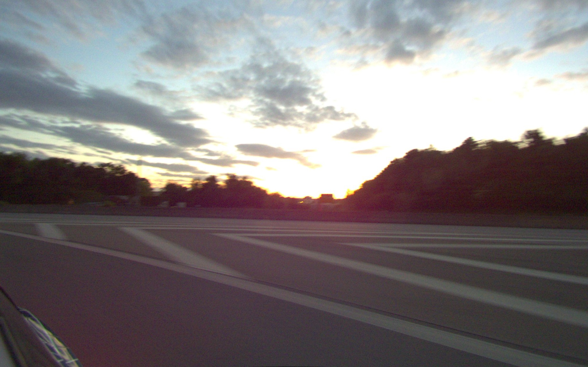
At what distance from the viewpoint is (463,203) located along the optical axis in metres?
50.7

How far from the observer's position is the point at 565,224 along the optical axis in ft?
70.0

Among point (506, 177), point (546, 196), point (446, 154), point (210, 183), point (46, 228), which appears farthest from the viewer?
point (210, 183)

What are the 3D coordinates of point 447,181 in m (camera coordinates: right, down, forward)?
(27.28, -0.09, 52.85)

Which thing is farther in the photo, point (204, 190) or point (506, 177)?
point (204, 190)

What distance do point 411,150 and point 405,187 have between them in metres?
9.68

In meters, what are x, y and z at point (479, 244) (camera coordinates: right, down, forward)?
(5.05, 1.61, 8.10)

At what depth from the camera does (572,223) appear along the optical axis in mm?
21310

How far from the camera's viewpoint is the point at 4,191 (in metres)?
76.8

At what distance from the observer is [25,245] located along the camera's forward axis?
25.5ft

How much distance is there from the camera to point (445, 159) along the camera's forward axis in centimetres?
5782

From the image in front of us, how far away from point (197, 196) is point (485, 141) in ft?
208

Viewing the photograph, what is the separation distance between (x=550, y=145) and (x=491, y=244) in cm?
5479

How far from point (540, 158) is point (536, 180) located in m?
4.98

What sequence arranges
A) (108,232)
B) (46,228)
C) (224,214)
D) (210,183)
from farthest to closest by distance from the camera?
1. (210,183)
2. (224,214)
3. (46,228)
4. (108,232)

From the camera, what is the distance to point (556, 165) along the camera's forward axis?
4706 cm

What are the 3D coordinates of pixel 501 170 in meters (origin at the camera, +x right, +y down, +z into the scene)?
(34.42, -1.91, 49.52)

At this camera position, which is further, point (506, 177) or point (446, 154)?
point (446, 154)

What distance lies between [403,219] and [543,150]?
135 ft

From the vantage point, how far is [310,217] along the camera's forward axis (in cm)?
2558

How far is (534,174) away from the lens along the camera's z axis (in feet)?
156

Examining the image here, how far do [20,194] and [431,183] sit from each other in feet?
316

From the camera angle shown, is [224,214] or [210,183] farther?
[210,183]
